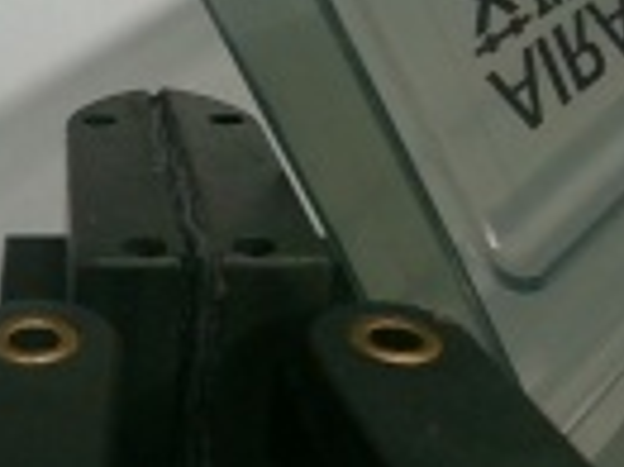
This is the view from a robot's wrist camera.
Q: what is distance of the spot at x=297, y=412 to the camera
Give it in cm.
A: Its depth is about 8.2 cm.
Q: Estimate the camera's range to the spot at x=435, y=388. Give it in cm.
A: Close to 7.6 cm.
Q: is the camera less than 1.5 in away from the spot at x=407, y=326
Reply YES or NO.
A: NO
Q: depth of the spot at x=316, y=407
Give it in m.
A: Depth: 0.077 m.
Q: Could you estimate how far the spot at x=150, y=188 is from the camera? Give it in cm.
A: 9.5 cm or so.
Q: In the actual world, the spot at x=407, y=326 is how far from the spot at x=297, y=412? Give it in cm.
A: Roughly 1.1 cm.
